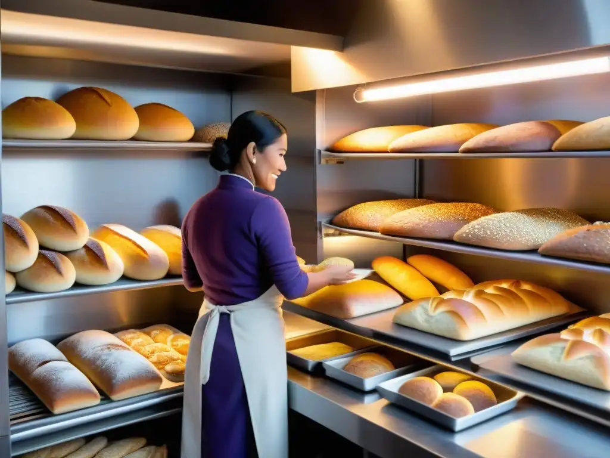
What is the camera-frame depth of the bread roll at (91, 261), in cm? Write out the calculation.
Edges: (66, 257), (120, 257)
True size parallel to the image plane ~ 17.5 cm
Apparent size = 120 - 66 = 54 px
Focal length ~ 610 px
Distance from the camera = focal length * true size / apparent size = 610 * 17.5 / 54 = 197.7 cm
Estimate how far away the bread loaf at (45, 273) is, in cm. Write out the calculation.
Edges: (15, 274), (75, 274)
True size parallel to the image plane ~ 18.6 cm
Apparent size = 75 - 15 = 60 px
Distance from the camera = focal length * true size / apparent size = 610 * 18.6 / 60 = 189.1 cm
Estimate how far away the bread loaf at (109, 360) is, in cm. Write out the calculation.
Edges: (77, 333), (145, 393)
True size parallel to the image plane ~ 30.0 cm
Apparent size = sqrt((145 - 77)**2 + (393 - 333)**2) = 91 px
Distance from the camera = focal length * true size / apparent size = 610 * 30.0 / 91 = 201.1 cm
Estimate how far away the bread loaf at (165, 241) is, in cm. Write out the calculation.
Edges: (148, 226), (181, 275)
True size parallel to the image plane ~ 21.9 cm
Apparent size = sqrt((181 - 148)**2 + (275 - 226)**2) = 59 px
Distance from the camera = focal length * true size / apparent size = 610 * 21.9 / 59 = 226.4 cm
